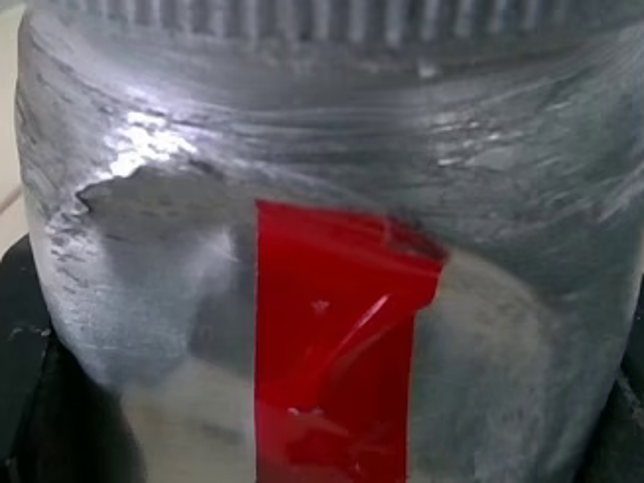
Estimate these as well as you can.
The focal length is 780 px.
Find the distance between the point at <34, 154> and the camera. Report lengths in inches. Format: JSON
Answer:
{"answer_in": 2.3}
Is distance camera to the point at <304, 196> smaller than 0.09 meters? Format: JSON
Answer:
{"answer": true}
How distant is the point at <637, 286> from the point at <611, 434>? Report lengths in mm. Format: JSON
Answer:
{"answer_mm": 12}
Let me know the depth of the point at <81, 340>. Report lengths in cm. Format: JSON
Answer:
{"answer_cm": 6.2}
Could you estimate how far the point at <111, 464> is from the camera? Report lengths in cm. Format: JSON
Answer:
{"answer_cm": 6.9}
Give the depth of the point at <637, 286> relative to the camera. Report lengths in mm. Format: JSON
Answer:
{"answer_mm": 66}
